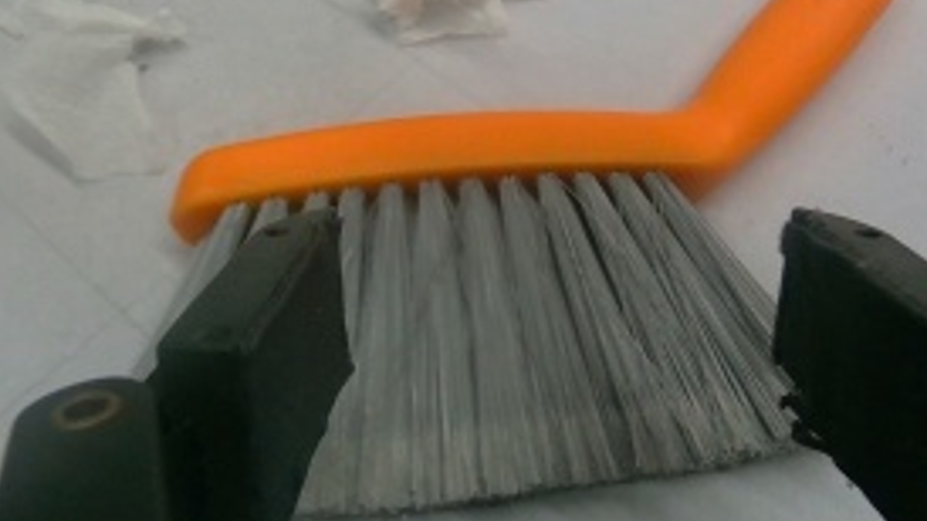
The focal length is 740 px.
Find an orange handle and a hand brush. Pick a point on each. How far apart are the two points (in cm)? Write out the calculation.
Orange handle: at (688, 143), depth ≈ 16.0 cm
Hand brush: at (559, 312), depth ≈ 14.3 cm
Offset in the image plane ≈ 4.5 cm
Depth offset = 16.0 - 14.3 = 1.7 cm
Total distance = √(offset in the image plane² + depth offset²) = √(4.5² + 1.7²) = 4.8 cm
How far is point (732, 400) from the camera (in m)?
0.14
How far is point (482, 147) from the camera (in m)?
0.15
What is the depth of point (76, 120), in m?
0.18
